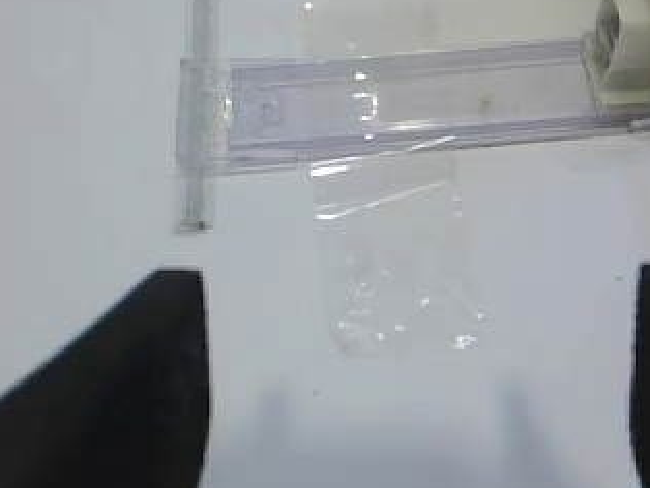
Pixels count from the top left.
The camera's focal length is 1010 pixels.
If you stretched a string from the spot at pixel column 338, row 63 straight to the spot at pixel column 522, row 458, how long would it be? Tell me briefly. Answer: Approximately 13.8 cm.
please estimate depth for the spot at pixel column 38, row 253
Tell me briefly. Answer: Close to 31.2 cm.
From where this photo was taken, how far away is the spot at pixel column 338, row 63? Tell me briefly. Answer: The camera is 33.1 cm from the spot at pixel column 338, row 63.
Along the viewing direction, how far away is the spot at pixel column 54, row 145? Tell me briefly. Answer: Roughly 32.7 cm.
